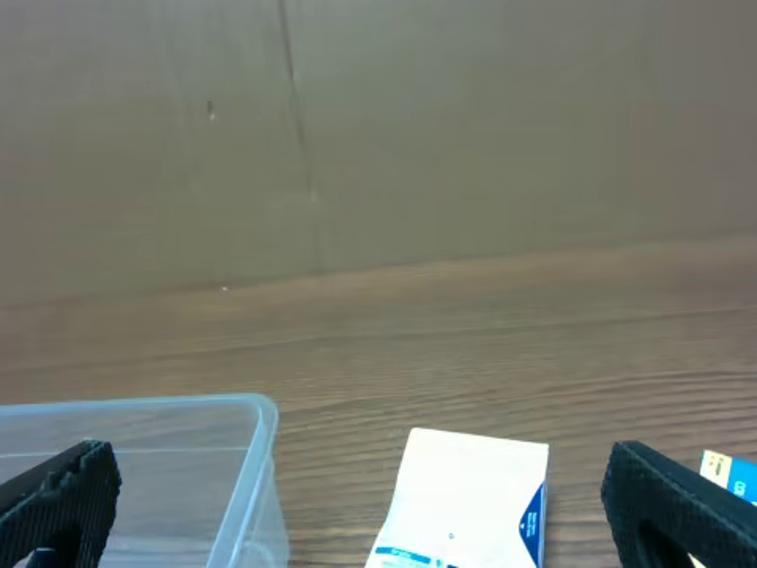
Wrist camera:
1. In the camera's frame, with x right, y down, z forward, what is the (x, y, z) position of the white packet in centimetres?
(5.5, 11.9, 25.4)
